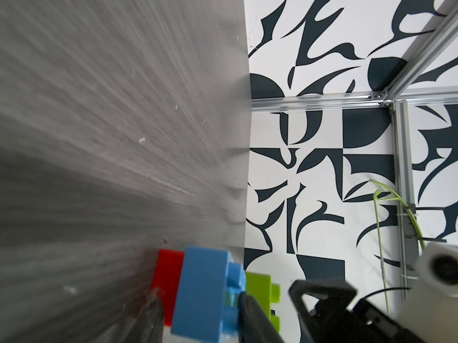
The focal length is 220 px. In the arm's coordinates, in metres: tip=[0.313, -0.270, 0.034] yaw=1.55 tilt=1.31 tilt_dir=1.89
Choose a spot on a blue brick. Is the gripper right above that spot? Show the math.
Blue brick: at (201, 295)
Where the gripper would land: (172, 304)
Offset right in the picture ≈ -0.008 m, after correcting for the viewing angle (in raw pixels, the point is right of the landing spot)
Offset up in the picture ≈ 0.012 m
Picture right, in the arm's axes = (cos(yaw), sin(yaw)) = (cos(1.55), sin(1.55)) = (0.021, 1.000)
Picture up, in the arm's axes = (-sin(yaw), cos(yaw)) = (-1.000, 0.021)
Move = offset right · picture right + offset up · picture up = -0.008 · (0.021, 1.000) + 0.012 · (-1.000, 0.021) = (-0.012, -0.008) m
Target = tip + move = (0.313, -0.270) + (-0.012, -0.008) = (0.301, -0.278) m
Length of the move = √((-0.012)² + (-0.008)²) = 0.014 m
Lined up (within 0.02 m)? 0.014 < 0.02, so yes
